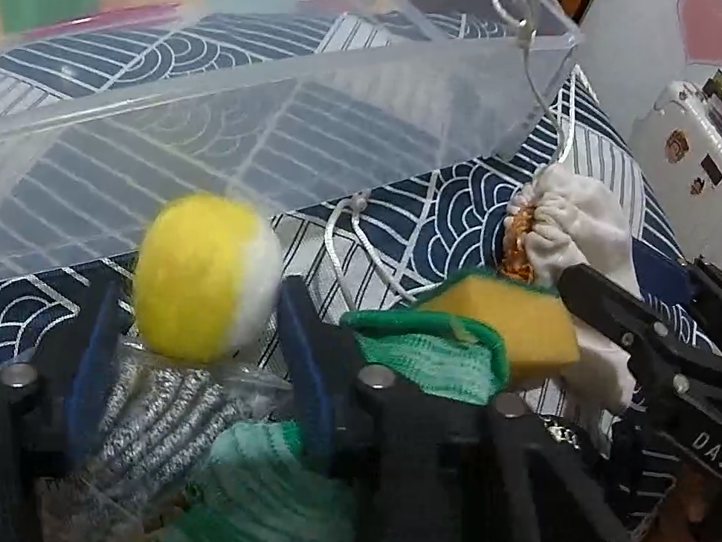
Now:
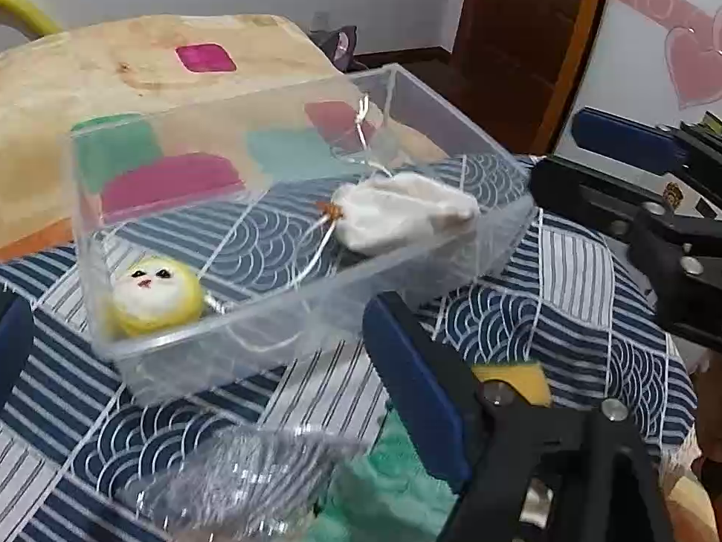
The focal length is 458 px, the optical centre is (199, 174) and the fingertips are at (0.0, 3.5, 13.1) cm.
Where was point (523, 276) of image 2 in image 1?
[538, 169]
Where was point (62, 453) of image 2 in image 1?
out of view
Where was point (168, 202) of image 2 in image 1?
[71, 29]
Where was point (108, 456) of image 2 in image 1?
out of view
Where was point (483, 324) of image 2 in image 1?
[488, 223]
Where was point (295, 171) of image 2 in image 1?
[245, 7]
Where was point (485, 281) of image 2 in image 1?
[491, 165]
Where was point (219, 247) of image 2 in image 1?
[117, 75]
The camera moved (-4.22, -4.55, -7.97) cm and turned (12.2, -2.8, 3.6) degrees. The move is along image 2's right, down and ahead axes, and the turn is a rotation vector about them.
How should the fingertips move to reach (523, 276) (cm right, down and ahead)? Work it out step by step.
Same point in image 1: (538, 169)
Lens distortion: too large to triangulate
Depth ≈ 25.3 cm
Right of the camera ≈ 22.4 cm
Down from the camera ≈ 7.1 cm
Offset = (right, down, depth) − fingertips = (22.4, 7.1, 25.3) − (0.0, 3.5, 13.1) = (22.4, 3.6, 12.2) cm
Would closing now pinch that exact spot? no
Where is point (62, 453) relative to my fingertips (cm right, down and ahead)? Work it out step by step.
Same point in image 1: out of view, so can't triangulate
Depth ≈ 19.7 cm
Right of the camera ≈ -7.1 cm
Down from the camera ≈ 14.4 cm
Offset = (right, down, depth) − fingertips = (-7.1, 14.4, 19.7) − (0.0, 3.5, 13.1) = (-7.1, 10.9, 6.6) cm
Would closing now pinch that exact spot? no
